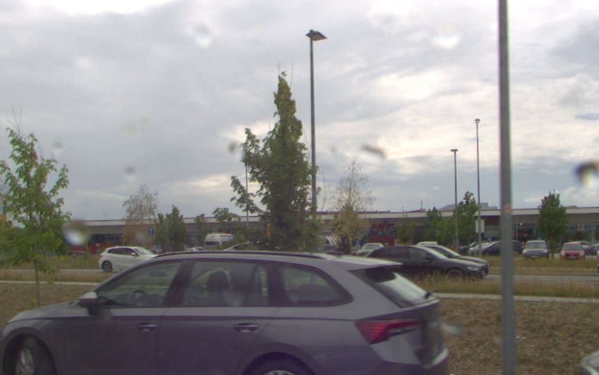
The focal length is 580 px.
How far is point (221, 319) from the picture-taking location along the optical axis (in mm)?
4510

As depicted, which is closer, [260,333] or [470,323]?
[260,333]

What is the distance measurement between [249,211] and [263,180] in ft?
2.28

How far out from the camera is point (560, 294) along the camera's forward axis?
16.0 meters

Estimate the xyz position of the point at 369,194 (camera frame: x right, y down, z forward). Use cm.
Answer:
(510, 57, 4270)

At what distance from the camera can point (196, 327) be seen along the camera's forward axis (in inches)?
181

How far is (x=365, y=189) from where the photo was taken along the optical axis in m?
42.1

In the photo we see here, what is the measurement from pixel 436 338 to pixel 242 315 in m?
1.53

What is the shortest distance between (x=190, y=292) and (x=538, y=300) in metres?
12.2

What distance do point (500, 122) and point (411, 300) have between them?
2427mm

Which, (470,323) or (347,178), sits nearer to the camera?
(470,323)

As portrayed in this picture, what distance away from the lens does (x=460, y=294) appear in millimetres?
16802

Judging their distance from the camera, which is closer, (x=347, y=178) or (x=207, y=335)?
(x=207, y=335)

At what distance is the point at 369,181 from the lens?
42.3m

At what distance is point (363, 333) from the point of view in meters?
4.16

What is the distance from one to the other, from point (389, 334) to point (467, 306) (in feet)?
32.7

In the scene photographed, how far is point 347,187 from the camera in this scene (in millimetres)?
42427

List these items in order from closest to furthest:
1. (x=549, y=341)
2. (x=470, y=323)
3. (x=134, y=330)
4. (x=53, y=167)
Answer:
(x=134, y=330) < (x=549, y=341) < (x=470, y=323) < (x=53, y=167)

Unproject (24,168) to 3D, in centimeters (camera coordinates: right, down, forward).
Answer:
(-699, -47, 1451)

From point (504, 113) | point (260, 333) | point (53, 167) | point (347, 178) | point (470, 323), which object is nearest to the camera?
point (260, 333)

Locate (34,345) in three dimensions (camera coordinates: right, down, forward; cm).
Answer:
(-250, 143, 524)

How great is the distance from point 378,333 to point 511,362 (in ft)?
28.1

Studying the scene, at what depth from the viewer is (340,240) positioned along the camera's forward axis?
4813cm
